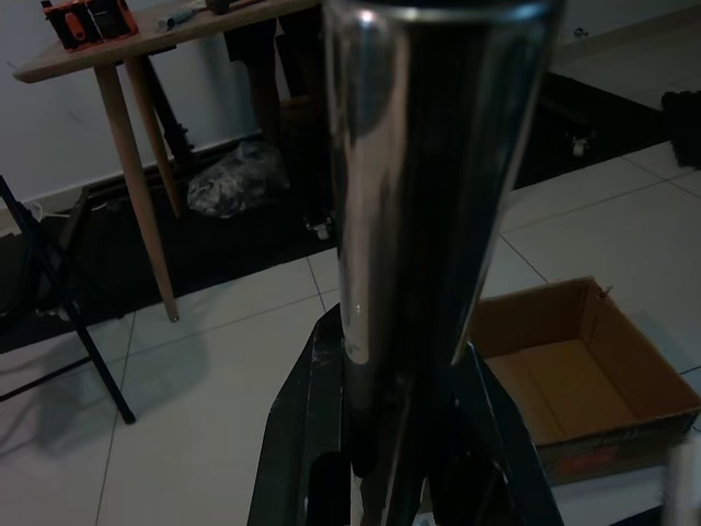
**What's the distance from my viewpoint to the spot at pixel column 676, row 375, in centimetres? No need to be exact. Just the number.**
73

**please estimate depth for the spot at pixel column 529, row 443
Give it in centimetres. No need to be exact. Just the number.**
6

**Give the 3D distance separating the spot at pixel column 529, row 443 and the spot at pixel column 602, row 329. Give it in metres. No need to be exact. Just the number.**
0.97

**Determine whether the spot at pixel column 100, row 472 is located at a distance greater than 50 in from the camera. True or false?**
False.

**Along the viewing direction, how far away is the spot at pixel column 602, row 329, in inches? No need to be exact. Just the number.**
35

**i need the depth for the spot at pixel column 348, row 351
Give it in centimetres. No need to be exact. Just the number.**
6

